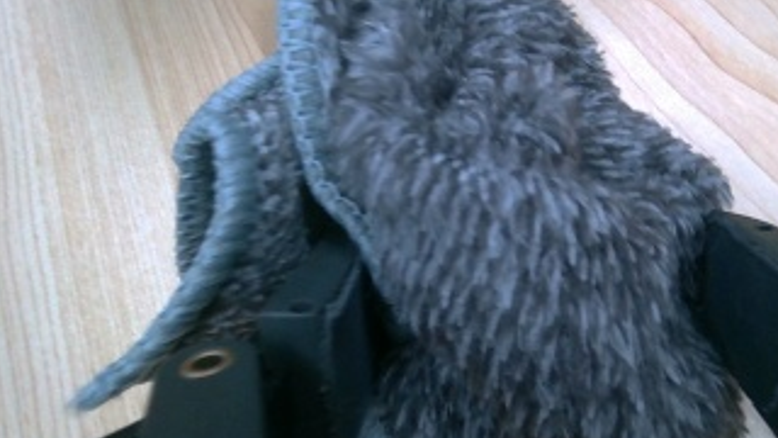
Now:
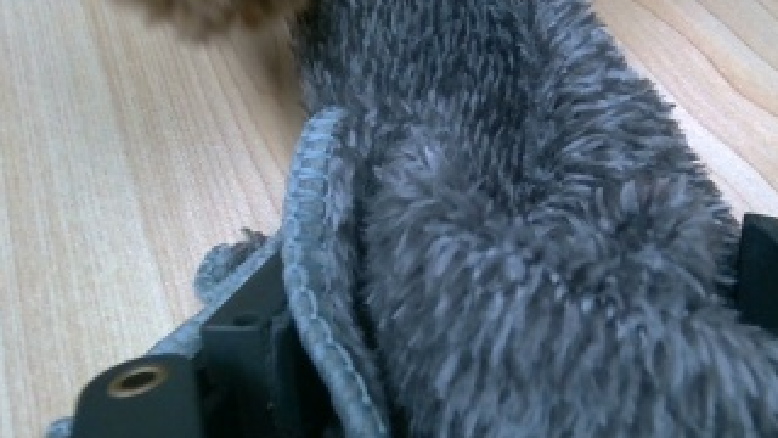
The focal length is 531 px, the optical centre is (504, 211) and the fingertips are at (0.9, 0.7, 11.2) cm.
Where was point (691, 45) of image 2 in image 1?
[676, 23]
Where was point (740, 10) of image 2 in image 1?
out of view
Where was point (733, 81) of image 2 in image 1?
[714, 57]
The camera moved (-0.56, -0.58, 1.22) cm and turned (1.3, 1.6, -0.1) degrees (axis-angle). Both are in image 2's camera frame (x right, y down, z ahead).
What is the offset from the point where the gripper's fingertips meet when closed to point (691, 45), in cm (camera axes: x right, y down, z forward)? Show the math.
Same point in image 1: (676, 23)
Lens distortion: small
With the camera's turn undone = (676, 23) rotated by (-1.3, -1.6, 0.1) degrees = (659, 38)
Shift in x = 659 - 691 = -32 px
Pixels from centre = 659 - 504 = 155 px
Depth = (focal length * move right - pixels from centre * move ahead) / shift = (531 * (-0.56) - 155 * 1.22) / (-32) = (-297.36 - 189.1) / (-32) = -486.46 / (-32) = 15.2 cm
Right of the camera = (x - centre x) * depth / focal length = (691 - 504) * 15.2 / 531 = 5.4 cm
Down from the camera = (y - centre y) * depth / focal length = (45 - 211) * 15.2 / 531 = -4.8 cm
From the fingertips = (right, down, depth) - fingertips = (5.4, -4.8, 15.2) - (0.9, 0.7, 11.2) = (4.5, -5.5, 4.0) cm
Between the fingers? no
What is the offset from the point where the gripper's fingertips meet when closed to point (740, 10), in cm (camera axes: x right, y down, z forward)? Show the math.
Same point in image 1: out of view, so can't triangulate
Estimated depth ~ 15.6 cm
Right of the camera = (x - centre x) * depth / focal length = (740 - 504) * 15.6 / 531 = 6.9 cm
Down from the camera = (y - centre y) * depth / focal length = (10 - 211) * 15.6 / 531 = -5.9 cm
From the fingertips = (right, down, depth) - fingertips = (6.9, -5.9, 15.6) - (0.9, 0.7, 11.2) = (6.0, -6.6, 4.4) cm
Between the fingers? no
